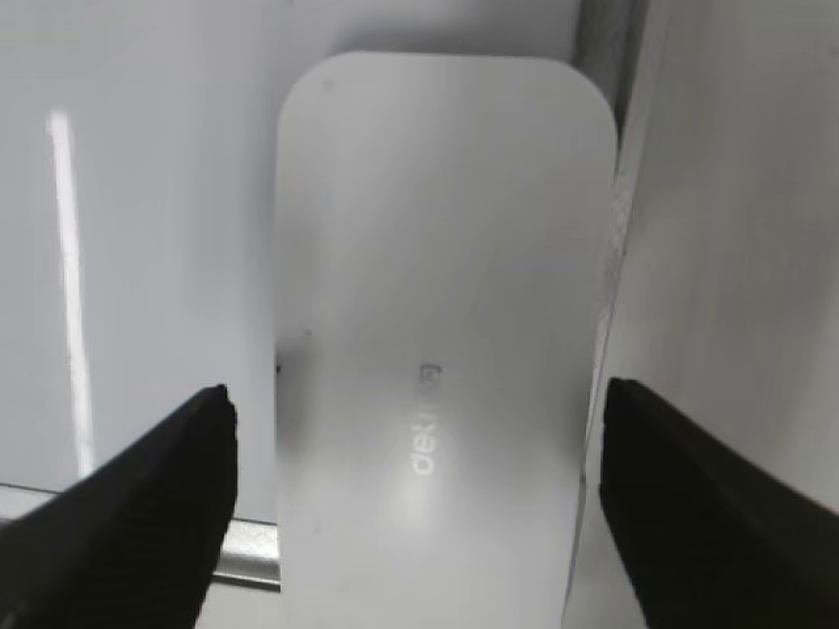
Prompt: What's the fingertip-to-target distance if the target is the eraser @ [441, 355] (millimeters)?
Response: 14

